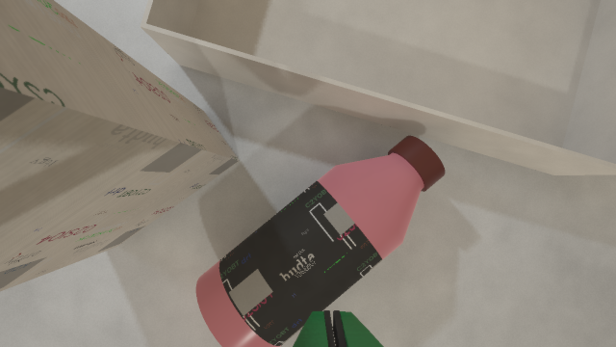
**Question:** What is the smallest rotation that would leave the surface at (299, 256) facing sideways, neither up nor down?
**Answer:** 76 degrees.

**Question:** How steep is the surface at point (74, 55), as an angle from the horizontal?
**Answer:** 90 degrees.

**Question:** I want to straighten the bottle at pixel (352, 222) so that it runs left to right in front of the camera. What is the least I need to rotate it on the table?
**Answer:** 39 degrees.

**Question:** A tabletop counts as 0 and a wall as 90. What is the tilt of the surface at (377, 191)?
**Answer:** 32 degrees.

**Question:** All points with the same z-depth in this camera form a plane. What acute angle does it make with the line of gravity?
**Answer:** 87 degrees.

